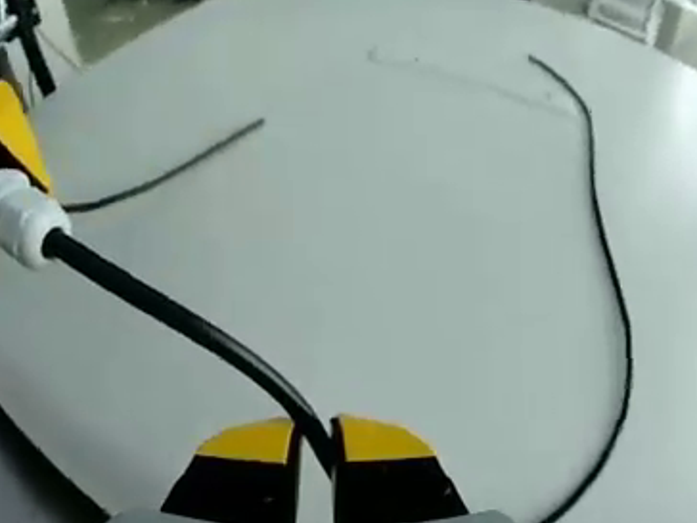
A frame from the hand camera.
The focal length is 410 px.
Q1. Please report the distance between the lens and the point at (489, 217).
a) 336 millimetres b) 636 millimetres c) 1207 millimetres d) 2287 millimetres
A1. a

Q2. Estimate the camera's range to the point at (129, 127).
a) 410 millimetres b) 679 millimetres
A2. a

Q3. quick q: the point at (54, 209) under 200 millimetres from the cam?
a) Yes b) No
A3. a

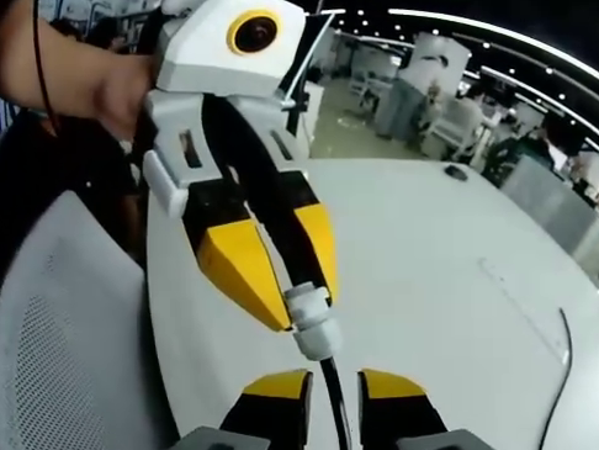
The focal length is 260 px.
Q4. Please report the distance between the lens and the point at (514, 364).
a) 121 millimetres b) 258 millimetres
A4. b

Q5. Estimate the camera's range to the point at (408, 361).
a) 268 millimetres b) 189 millimetres
A5. a

Q6. quick q: the point at (186, 68) under 200 millimetres from the cam?
a) No b) Yes
A6. b

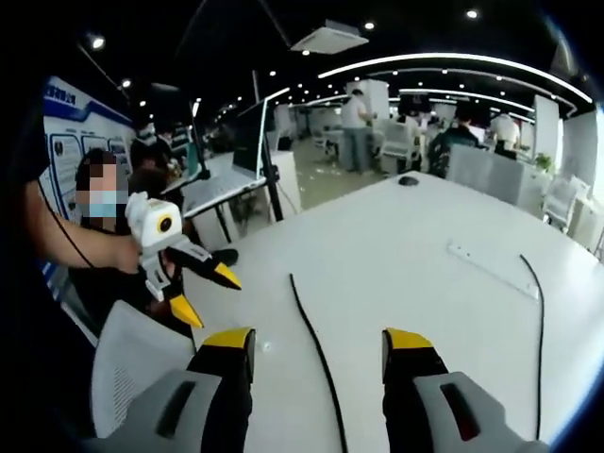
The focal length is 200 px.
Q7. Please report the distance between the lens and the point at (243, 302).
a) 611 millimetres b) 372 millimetres c) 227 millimetres
A7. b

Q8. Estimate the camera's range to the point at (248, 280).
a) 426 millimetres b) 217 millimetres c) 111 millimetres d) 57 millimetres
A8. a

Q9. quick q: the point at (268, 366) under 100 millimetres from the cam?
a) No b) Yes
A9. a

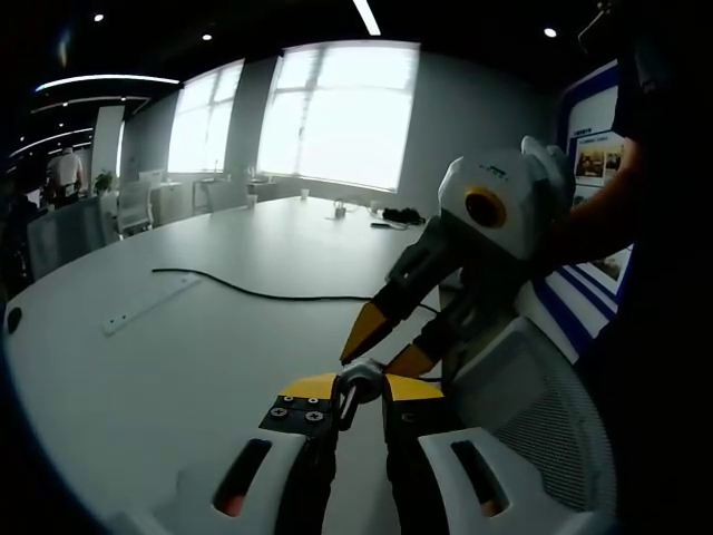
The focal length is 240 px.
Q10. Please report the distance between the lens and the point at (485, 392).
a) 401 millimetres b) 275 millimetres
A10. b

Q11. Estimate the camera's range to the point at (284, 193).
a) 2781 millimetres b) 596 millimetres c) 276 millimetres d) 1287 millimetres
A11. a

Q12. quick q: the point at (449, 322) under 300 millimetres from the cam?
a) Yes b) No
A12. a

